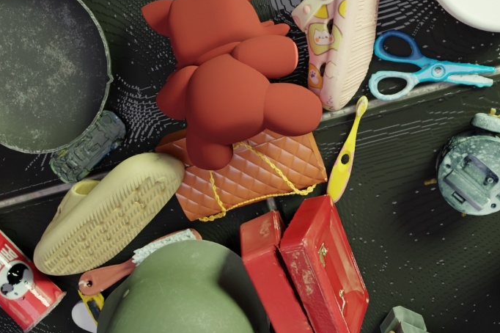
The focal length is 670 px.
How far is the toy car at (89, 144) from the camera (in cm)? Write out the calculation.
Edge pixels: (56, 175), (121, 120)
Actual span across the view ~ 10.4 cm
Span in pixels = sqrt((121 - 56)**2 + (175 - 120)**2) = 85 px
Depth = focal length * actual span / span in pixels = 670 * 10.4 / 85 = 82.0 cm
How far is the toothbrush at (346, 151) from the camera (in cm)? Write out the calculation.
Edge pixels: (366, 96), (331, 200)
Actual span across the view ~ 12.7 cm
Span in pixels = sqrt((366 - 331)**2 + (200 - 96)**2) = 110 px
Depth = focal length * actual span / span in pixels = 670 * 12.7 / 110 = 77.4 cm
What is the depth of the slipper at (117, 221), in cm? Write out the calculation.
Edge pixels: (43, 273), (162, 153)
Actual span across the view ~ 20.1 cm
Span in pixels = sqrt((162 - 43)**2 + (273 - 153)**2) = 169 px
Depth = focal length * actual span / span in pixels = 670 * 20.1 / 169 = 79.7 cm
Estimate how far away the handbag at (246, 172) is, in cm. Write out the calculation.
Edge pixels: (176, 192), (320, 152)
Actual span across the view ~ 17.4 cm
Span in pixels = sqrt((320 - 176)**2 + (192 - 152)**2) = 149 px
Depth = focal length * actual span / span in pixels = 670 * 17.4 / 149 = 78.2 cm
